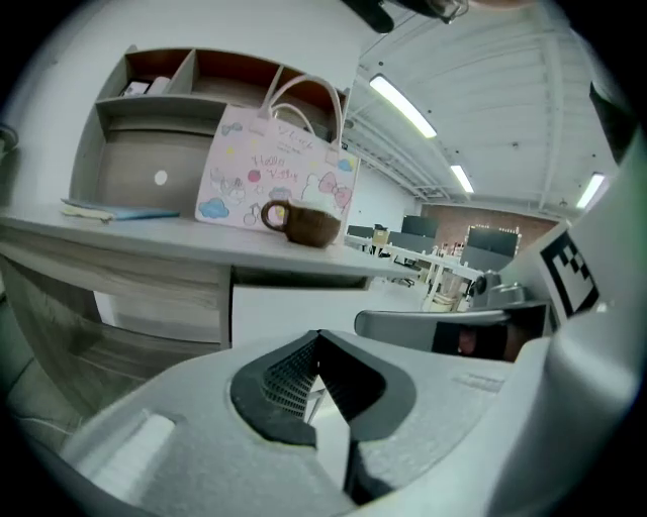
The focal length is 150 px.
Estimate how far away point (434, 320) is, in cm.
7.1
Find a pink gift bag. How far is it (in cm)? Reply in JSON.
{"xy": [261, 159], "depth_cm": 26.6}
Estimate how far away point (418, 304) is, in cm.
209.6
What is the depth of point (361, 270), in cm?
17.8
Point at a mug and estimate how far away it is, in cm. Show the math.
Location: (308, 225)
Endpoints: (261, 212), (338, 232)
Apparent span = sqrt((338 - 261)**2 + (232 - 212)**2) = 80 px
Real span ~ 12.9 cm
Depth = focal length * real span / apparent span = 150 * 12.9 / 80 = 24.2 cm
